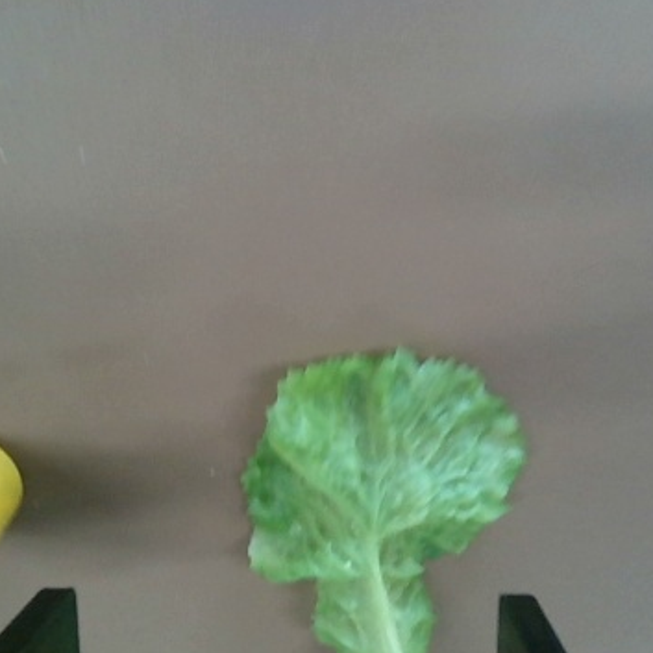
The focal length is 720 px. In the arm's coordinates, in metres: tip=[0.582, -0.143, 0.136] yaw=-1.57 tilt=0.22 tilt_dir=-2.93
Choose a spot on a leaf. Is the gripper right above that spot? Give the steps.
Leaf: at (383, 504)
Where the gripper would land: (295, 403)
Gap right in the picture ≈ 0.034 m
Gap up in the picture ≈ -0.045 m
Picture right, in the arm's axes = (cos(yaw), sin(yaw)) = (cos(-1.57), sin(-1.57)) = (0.001, -1.000)
Picture up, in the arm's axes = (-sin(yaw), cos(yaw)) = (1.000, 0.001)
Move = gap right * picture right + gap up * picture up = 0.034 * (0.001, -1.000) + (-0.045) * (1.000, 0.001) = (-0.045, -0.034) m
Goal = tip + move = (0.582, -0.143) + (-0.045, -0.034) = (0.537, -0.177) m
Distance to move = sqrt((-0.045)^2 + (-0.034)^2) = 0.056 m
Lined up (within 0.02 m)? 0.056 >= 0.02, so no
